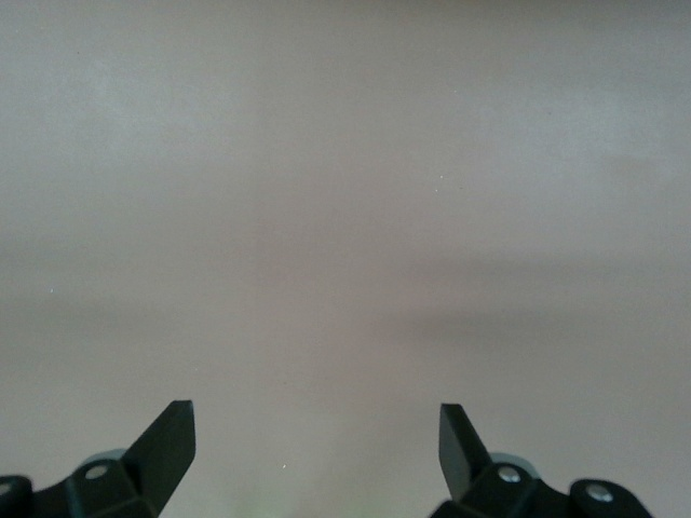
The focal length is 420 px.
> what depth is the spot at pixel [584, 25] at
52.9 cm.
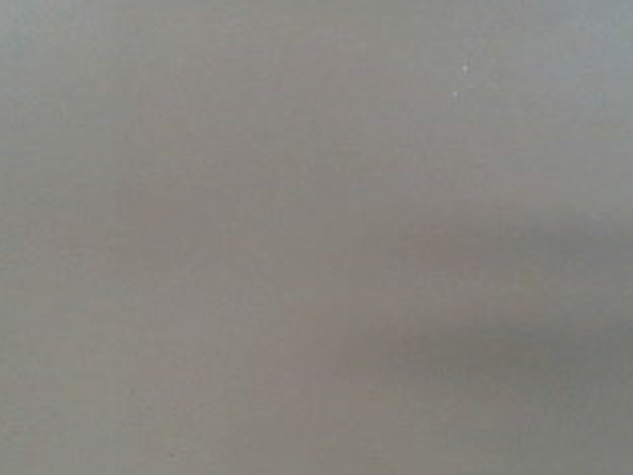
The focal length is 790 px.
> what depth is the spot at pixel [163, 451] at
61.1 cm.
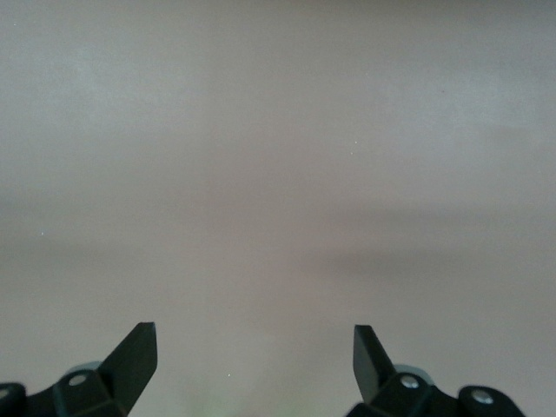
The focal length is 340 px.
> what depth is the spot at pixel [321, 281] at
60.8 cm.
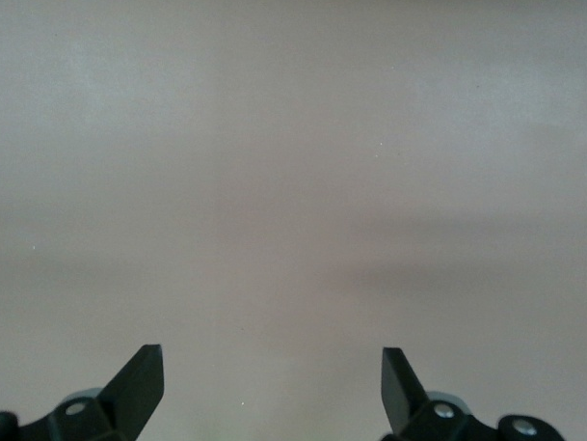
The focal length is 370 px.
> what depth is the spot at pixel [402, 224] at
58.4 cm.
